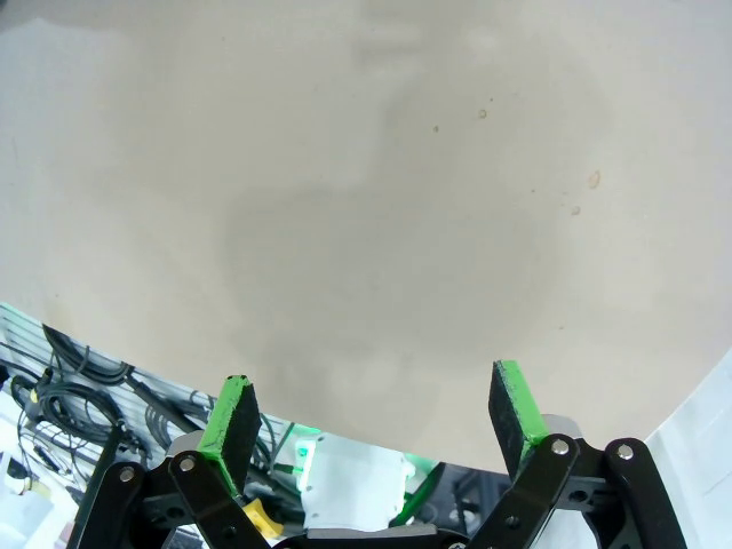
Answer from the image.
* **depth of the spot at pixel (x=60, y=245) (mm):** 278
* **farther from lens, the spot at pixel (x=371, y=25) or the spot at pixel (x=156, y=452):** spot at pixel (x=156, y=452)
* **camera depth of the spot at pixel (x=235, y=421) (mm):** 110
